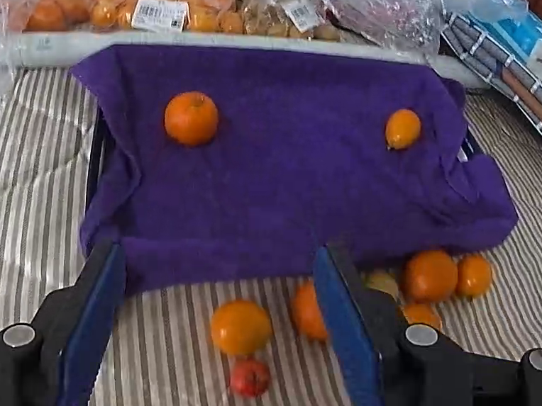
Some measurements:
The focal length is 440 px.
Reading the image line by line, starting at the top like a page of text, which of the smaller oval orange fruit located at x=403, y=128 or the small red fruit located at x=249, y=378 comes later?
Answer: the small red fruit
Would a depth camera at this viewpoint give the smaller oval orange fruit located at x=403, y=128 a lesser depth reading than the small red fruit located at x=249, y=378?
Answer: no
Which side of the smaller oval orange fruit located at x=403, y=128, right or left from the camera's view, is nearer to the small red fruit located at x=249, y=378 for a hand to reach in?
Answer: left
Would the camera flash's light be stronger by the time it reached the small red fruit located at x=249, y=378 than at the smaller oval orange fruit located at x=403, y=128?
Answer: yes
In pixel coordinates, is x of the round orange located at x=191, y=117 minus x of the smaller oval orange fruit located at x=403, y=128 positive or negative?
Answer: negative
